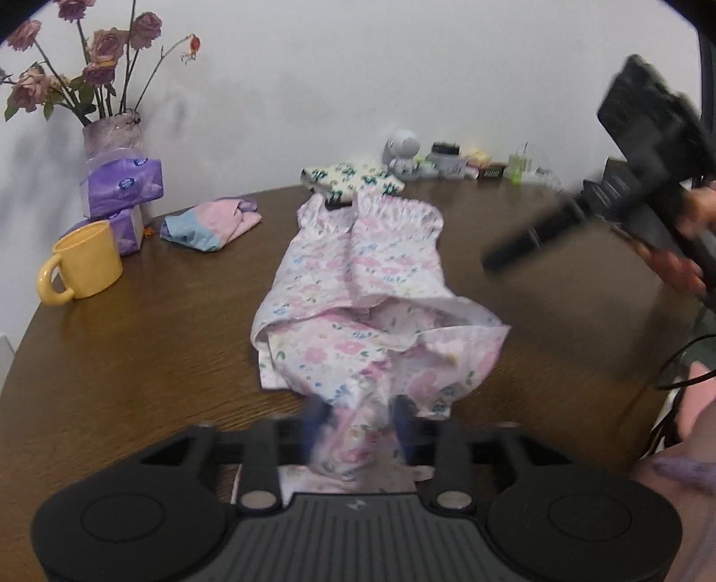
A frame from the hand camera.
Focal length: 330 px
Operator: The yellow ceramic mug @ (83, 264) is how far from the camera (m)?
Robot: Estimated at 0.312 m.
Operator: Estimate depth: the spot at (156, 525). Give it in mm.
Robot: Close to 44 mm.
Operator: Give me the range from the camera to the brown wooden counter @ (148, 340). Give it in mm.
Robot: About 271 mm.
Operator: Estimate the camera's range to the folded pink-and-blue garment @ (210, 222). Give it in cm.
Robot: Approximately 43.6 cm.
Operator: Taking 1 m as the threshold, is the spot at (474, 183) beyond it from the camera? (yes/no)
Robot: No.
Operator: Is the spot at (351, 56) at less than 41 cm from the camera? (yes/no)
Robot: No.
